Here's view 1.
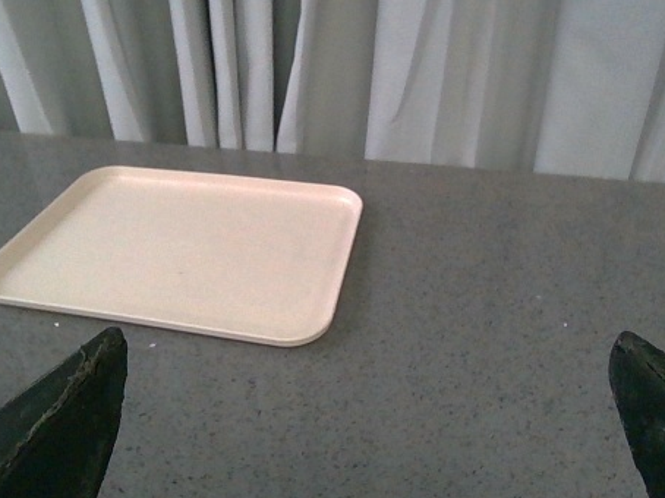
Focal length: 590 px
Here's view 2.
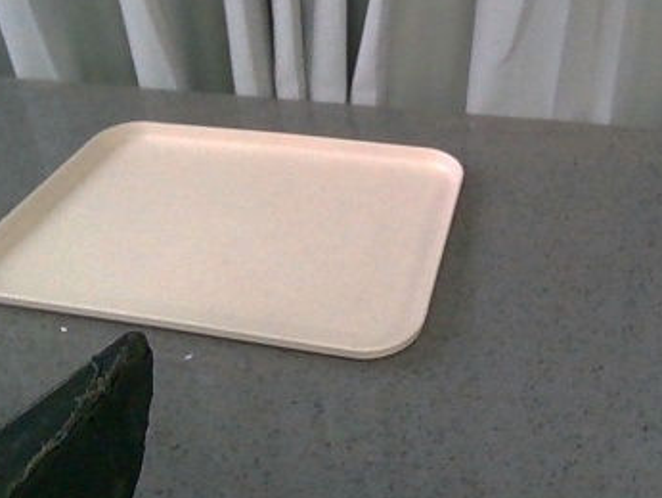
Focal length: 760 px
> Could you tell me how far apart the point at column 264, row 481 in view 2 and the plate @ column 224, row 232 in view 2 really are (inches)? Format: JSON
{"answer_in": 8.3}
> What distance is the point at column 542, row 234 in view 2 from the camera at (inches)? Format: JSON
{"answer_in": 20.5}
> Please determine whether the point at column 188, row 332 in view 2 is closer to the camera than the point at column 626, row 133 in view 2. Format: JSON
{"answer": true}
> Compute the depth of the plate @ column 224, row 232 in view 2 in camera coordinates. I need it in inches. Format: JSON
{"answer_in": 21.6}
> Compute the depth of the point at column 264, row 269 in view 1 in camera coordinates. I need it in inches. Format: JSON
{"answer_in": 20.2}
